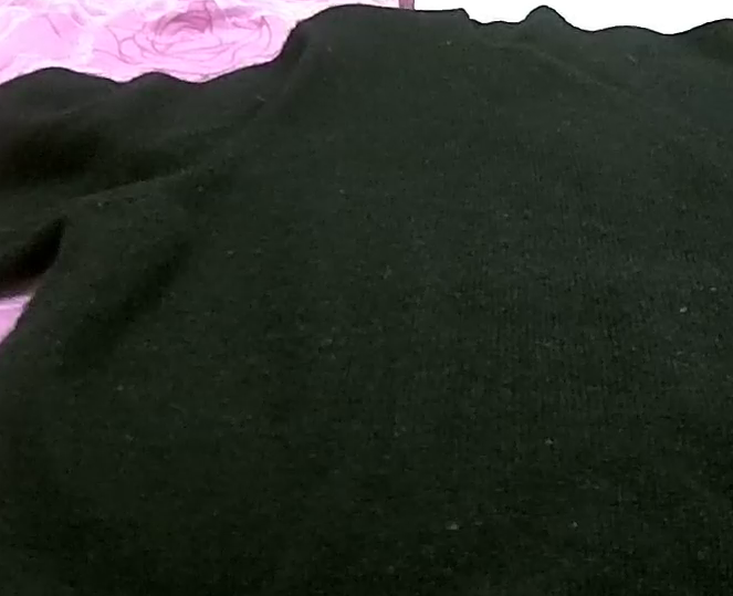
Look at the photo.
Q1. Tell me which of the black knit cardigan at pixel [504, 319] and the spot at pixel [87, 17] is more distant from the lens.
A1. The spot at pixel [87, 17]

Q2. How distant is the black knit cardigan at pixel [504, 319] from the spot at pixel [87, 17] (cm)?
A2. 41.6 centimetres

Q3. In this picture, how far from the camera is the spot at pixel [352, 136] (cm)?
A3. 27.7 centimetres

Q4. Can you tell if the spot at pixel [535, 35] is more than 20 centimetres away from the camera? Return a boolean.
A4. True

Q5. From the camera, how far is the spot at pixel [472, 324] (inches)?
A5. 7.5 inches

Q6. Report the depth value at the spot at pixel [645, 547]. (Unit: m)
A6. 0.136 metres

